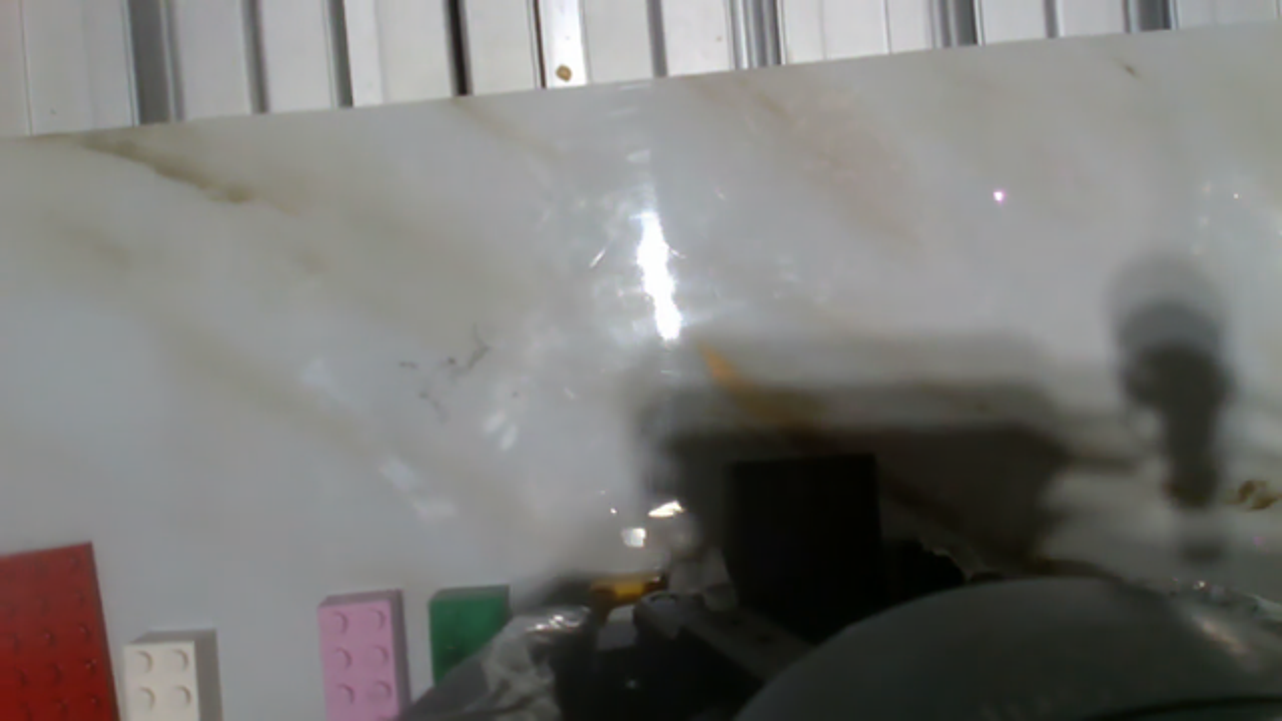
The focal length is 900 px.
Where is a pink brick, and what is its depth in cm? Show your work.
Location: (363, 617)
Edge pixels: (324, 660), (404, 654)
Size in the image = √((404 - 324)² + (660 - 654)²) = 80 px
Physical size ≈ 1.7 cm
Distance from the camera = focal length · physical size / size in the image = 900 · 1.7 / 80 = 19.1 cm
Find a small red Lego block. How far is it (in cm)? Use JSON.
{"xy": [55, 657], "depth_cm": 20.3}
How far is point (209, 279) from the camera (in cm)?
20.6
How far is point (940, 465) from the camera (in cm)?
20.7
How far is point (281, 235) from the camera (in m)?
0.206
